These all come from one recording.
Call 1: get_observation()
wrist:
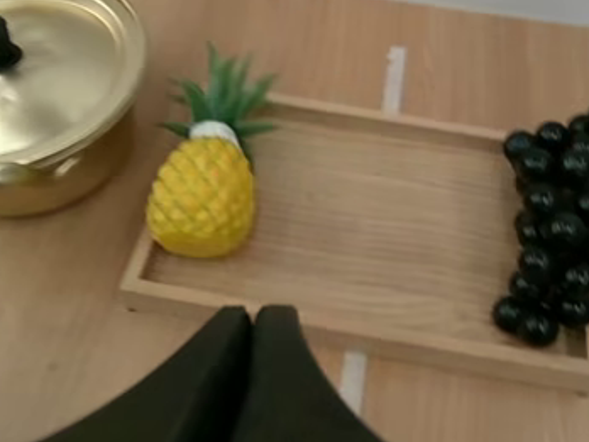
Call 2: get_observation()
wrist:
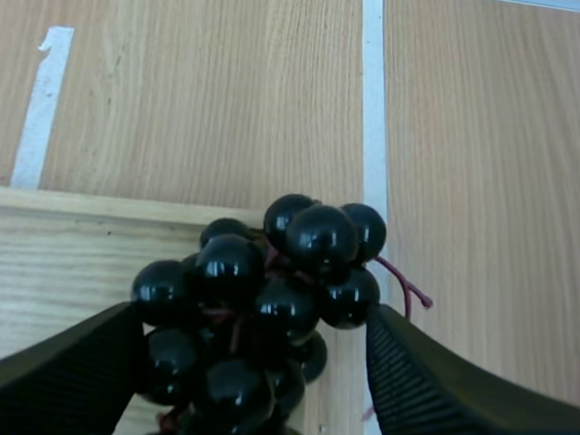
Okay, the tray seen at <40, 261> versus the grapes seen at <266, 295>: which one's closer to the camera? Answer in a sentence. It looks like the grapes is nearer.
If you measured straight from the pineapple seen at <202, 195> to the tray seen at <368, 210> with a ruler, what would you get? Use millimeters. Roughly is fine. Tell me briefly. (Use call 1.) Straight line: 125 millimetres.
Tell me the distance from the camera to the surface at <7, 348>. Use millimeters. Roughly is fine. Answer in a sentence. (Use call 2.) The depth is 157 millimetres.
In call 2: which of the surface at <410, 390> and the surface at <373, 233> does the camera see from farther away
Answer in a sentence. The farther one is the surface at <373, 233>.
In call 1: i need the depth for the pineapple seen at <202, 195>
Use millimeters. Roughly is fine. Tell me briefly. 372 millimetres.
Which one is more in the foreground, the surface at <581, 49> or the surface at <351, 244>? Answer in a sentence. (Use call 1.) The surface at <351, 244> is closer.
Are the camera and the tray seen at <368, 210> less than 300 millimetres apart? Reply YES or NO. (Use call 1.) NO
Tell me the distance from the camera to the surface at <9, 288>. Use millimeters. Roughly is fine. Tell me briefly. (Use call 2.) Roughly 162 millimetres from the viewpoint.
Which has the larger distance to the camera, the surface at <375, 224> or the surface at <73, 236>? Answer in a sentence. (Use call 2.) It would be the surface at <73, 236>.
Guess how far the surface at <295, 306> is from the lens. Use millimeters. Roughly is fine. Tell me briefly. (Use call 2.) 109 millimetres or so.
